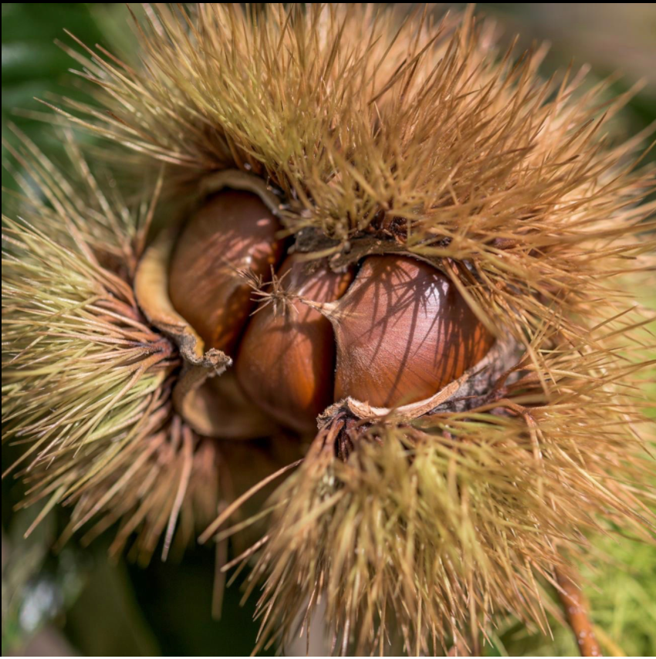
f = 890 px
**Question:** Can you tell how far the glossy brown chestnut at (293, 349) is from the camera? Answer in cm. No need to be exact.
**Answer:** Around 13 cm.

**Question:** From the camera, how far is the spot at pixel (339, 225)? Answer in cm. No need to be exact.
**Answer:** Looks like 12 cm.

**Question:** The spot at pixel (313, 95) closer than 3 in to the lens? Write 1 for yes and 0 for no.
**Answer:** 0

